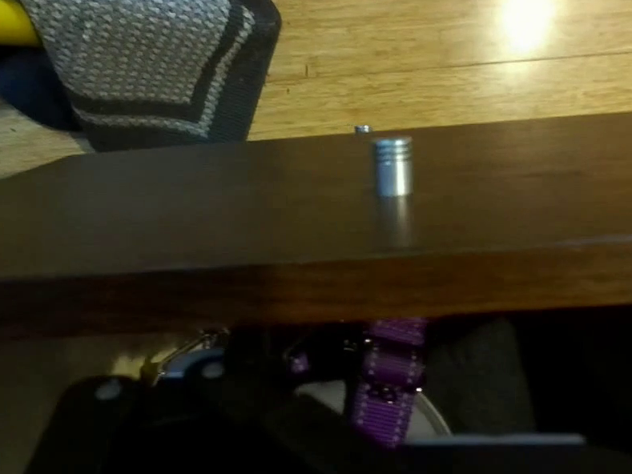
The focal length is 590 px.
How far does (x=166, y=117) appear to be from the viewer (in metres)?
1.08

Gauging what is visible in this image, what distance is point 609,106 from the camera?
3.697ft

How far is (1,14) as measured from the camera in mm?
789

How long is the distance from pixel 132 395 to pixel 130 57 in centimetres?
94.2

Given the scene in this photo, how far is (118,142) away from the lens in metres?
1.07

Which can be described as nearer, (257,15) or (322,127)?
(257,15)

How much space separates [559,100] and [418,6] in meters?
0.32

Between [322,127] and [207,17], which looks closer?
[207,17]

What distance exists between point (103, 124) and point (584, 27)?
2.909 ft

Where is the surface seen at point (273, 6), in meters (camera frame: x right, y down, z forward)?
(-0.078, -0.424, 1.080)

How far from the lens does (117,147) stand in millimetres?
1078

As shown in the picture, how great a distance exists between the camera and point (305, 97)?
44.68 inches

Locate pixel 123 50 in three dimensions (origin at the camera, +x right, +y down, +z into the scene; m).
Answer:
(-0.306, -0.296, 0.936)

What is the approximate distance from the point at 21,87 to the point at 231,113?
37.7cm

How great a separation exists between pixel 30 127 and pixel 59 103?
0.14 m

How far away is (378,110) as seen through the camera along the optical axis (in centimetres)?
113.9

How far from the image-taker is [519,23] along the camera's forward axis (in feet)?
3.58

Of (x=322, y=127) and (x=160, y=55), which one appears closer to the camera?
(x=160, y=55)

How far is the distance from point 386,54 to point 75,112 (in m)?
0.56

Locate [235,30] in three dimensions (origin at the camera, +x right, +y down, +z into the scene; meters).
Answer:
(-0.141, -0.362, 1.029)

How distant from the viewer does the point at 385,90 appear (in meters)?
1.13
